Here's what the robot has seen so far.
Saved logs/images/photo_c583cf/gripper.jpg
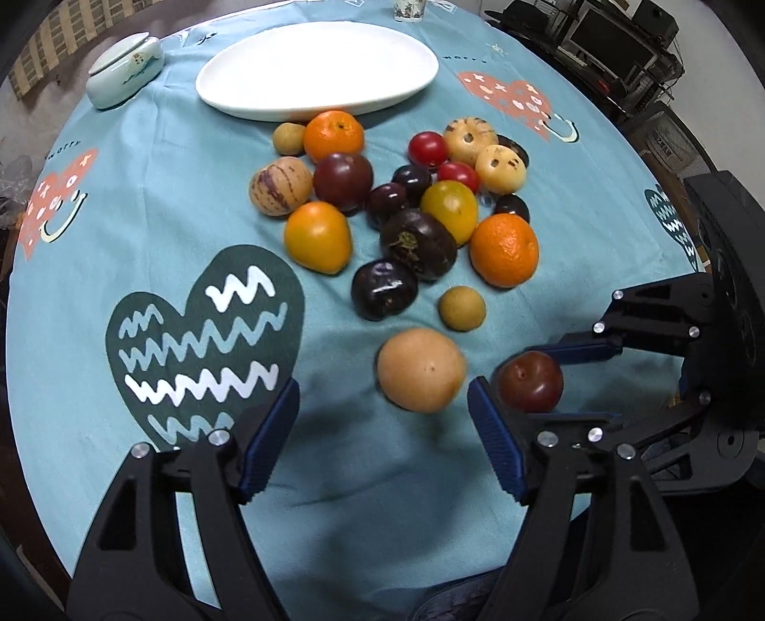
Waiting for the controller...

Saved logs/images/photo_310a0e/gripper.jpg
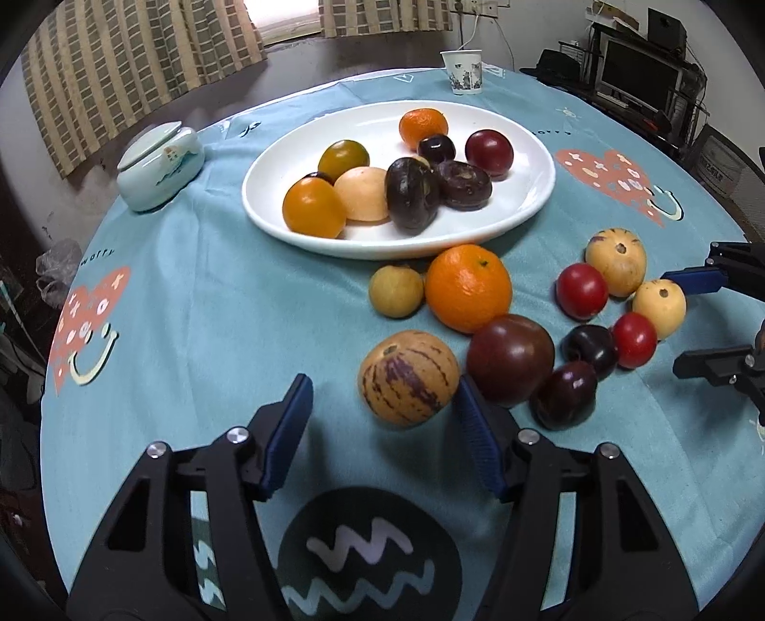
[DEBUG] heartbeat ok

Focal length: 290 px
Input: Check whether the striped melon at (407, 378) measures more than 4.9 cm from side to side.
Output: no
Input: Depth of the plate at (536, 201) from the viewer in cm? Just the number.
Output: 15.1
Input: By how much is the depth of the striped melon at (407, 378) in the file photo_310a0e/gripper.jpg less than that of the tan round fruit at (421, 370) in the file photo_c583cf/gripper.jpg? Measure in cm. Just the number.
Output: 3.4
